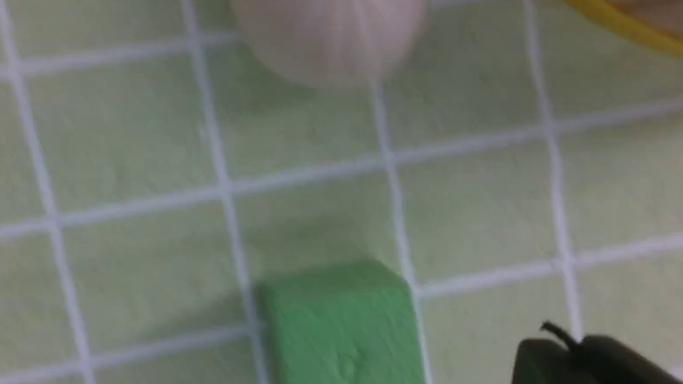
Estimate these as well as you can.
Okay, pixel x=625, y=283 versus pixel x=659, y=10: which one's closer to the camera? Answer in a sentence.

Looking at pixel x=625, y=283 and pixel x=659, y=10, the camera sits closer to pixel x=659, y=10.

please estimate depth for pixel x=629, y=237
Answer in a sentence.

The estimated depth of pixel x=629, y=237 from the camera is 245 mm.

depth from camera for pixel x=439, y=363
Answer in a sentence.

Along the camera's viewing axis, pixel x=439, y=363 is 235 mm out.

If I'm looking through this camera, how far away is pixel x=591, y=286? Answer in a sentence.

The camera depth at pixel x=591, y=286 is 243 mm.

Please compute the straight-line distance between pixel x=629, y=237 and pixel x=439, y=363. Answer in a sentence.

From pixel x=629, y=237 to pixel x=439, y=363 it is 68 mm.

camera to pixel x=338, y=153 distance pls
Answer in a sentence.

From the viewpoint of this photo, pixel x=338, y=153 is 223 mm away.

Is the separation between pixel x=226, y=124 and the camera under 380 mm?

Yes.

